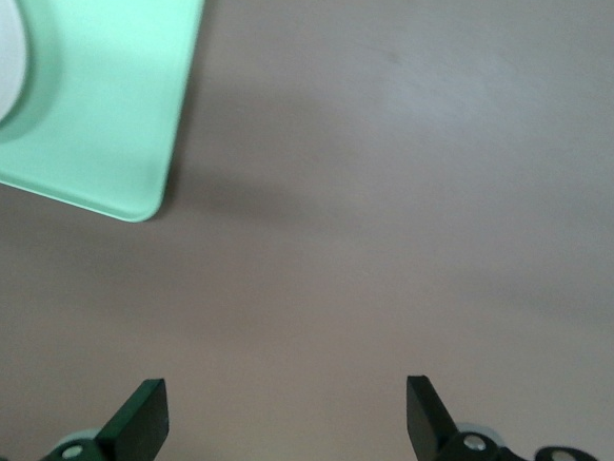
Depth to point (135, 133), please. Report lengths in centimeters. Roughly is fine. Roughly 41 centimetres.
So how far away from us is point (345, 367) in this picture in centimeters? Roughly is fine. Roughly 49 centimetres.
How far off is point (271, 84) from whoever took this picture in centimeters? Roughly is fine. Roughly 39 centimetres.
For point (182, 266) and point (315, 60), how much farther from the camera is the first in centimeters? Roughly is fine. Roughly 8 centimetres.
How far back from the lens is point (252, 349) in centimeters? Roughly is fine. Roughly 49 centimetres.
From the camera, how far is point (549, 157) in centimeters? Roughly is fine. Roughly 40 centimetres.
